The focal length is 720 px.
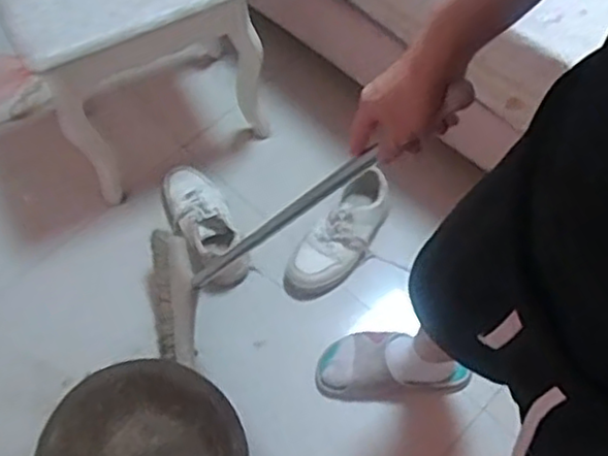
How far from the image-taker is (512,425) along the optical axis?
4.009 ft

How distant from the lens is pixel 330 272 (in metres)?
1.358

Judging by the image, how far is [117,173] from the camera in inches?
57.77

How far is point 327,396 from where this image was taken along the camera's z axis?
1.283 metres

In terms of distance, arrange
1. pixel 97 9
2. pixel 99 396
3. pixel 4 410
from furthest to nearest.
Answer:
pixel 4 410 → pixel 99 396 → pixel 97 9

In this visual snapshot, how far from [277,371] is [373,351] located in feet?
0.640

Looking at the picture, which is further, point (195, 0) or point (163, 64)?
point (163, 64)

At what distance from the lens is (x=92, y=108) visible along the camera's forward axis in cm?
148.1

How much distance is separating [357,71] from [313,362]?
72.0cm

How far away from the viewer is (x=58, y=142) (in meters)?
1.672

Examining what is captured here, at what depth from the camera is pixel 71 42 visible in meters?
1.108

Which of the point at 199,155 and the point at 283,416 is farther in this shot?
the point at 199,155

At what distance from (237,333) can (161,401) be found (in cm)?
18.6

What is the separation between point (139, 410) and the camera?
1.253 meters

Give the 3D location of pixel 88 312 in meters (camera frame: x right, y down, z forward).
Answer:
(-0.450, 0.177, 1.522)

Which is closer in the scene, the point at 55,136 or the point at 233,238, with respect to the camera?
the point at 233,238

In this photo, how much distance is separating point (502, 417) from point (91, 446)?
0.709 meters

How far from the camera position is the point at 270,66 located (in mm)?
1584

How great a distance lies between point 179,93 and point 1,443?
0.796 m

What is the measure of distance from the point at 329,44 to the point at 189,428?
35.38 inches

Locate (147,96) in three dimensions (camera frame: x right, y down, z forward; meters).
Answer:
(-0.335, -0.283, 1.563)

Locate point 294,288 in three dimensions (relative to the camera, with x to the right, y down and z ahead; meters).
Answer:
(-0.017, 0.118, 1.392)

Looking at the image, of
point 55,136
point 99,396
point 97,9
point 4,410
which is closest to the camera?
point 97,9
